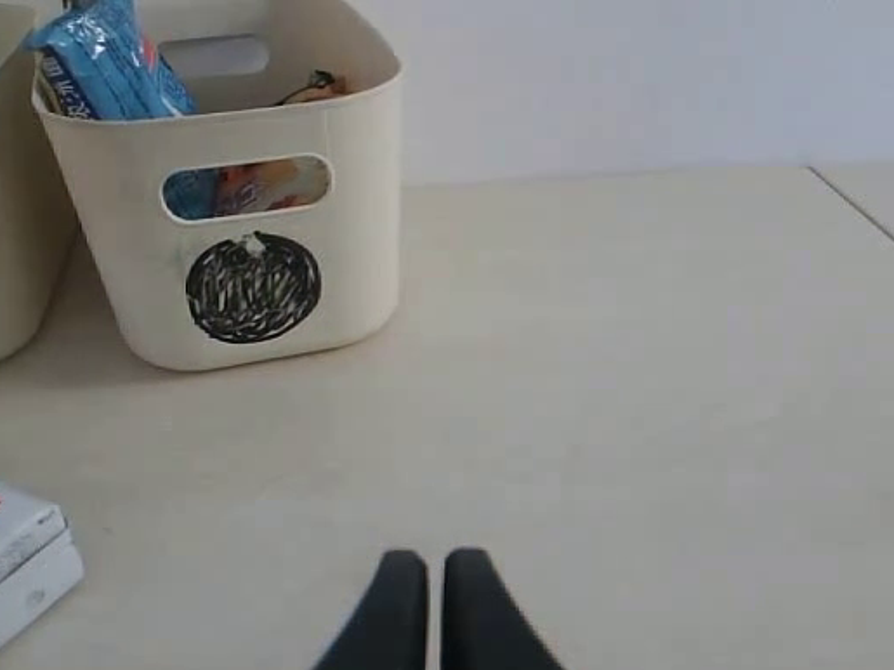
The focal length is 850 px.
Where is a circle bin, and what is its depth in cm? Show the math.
Pixel: (308, 273)
Opposite edges: (68, 184), (398, 184)
Span in the image = 398 - 68 = 330 px
Physical span ≈ 15.7 cm
Distance from the camera = focal length · physical span / span in the image = 850 · 15.7 / 330 = 40.4 cm
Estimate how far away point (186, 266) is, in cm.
42.0
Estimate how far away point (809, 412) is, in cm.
43.1
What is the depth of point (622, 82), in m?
0.630
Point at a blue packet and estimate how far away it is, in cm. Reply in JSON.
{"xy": [105, 70], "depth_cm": 41.9}
